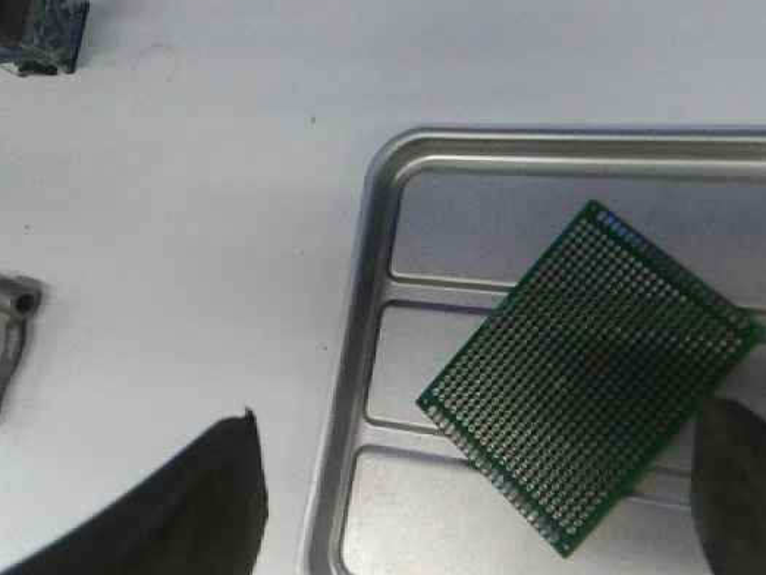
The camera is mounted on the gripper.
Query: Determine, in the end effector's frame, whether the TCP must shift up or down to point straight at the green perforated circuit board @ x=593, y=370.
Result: You'd move down.
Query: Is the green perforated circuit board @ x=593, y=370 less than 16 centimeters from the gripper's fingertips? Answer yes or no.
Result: Yes.
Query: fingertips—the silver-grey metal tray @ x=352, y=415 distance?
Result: 11.2 centimeters from the fingertips.
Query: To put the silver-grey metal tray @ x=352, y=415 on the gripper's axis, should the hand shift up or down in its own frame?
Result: Move the gripper down.
